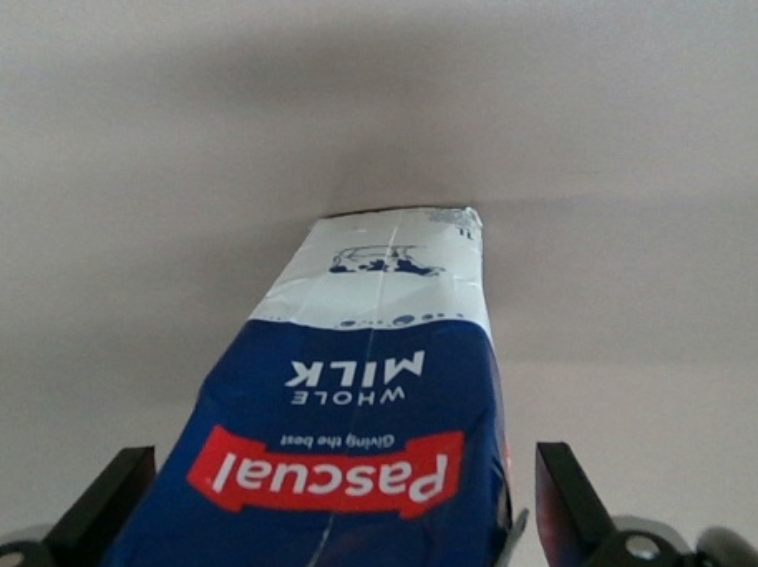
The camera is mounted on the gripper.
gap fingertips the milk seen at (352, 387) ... 19 millimetres.
